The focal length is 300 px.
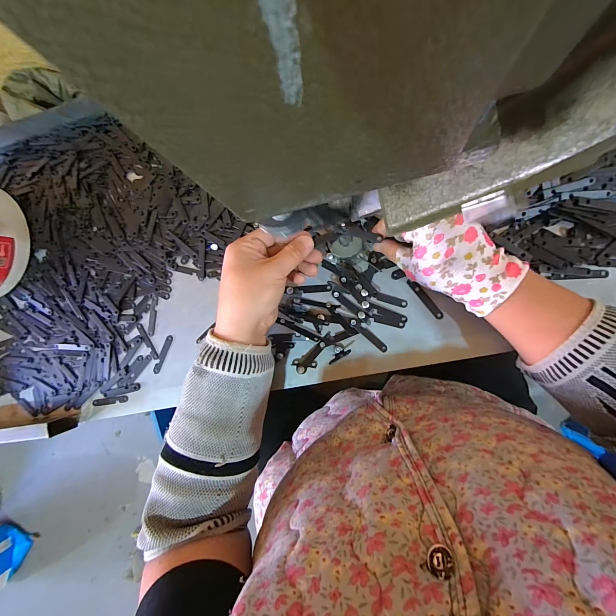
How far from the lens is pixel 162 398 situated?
393mm

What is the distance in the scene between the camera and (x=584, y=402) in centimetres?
25.5

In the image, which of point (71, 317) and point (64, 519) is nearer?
point (71, 317)

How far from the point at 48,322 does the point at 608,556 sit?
1.889 ft

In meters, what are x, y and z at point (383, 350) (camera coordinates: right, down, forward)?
(0.085, 0.047, 0.342)

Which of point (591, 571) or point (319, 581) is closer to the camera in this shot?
point (591, 571)

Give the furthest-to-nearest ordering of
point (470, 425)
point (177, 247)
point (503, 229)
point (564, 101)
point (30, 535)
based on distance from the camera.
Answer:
point (30, 535), point (177, 247), point (503, 229), point (470, 425), point (564, 101)

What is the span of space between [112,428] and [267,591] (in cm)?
140.6

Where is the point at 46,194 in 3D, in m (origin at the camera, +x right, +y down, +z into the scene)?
(-0.355, -0.155, 0.414)

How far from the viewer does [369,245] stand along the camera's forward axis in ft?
1.13

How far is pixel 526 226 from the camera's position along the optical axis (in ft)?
1.05

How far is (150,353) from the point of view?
391 mm

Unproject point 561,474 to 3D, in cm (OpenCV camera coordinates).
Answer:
(16.6, 10.9, 19.9)

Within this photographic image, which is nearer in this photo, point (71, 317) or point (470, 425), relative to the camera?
point (470, 425)

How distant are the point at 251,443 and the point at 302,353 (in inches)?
4.38

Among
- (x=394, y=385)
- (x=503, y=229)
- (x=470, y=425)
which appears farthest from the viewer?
(x=394, y=385)

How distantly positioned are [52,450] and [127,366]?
138.5 cm

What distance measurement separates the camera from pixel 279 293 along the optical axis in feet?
0.93

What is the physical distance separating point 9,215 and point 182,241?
0.24 meters

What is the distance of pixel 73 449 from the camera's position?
4.246 feet

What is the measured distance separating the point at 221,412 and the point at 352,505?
0.432 ft

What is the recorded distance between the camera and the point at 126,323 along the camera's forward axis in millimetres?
397

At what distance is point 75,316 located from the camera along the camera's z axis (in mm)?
406
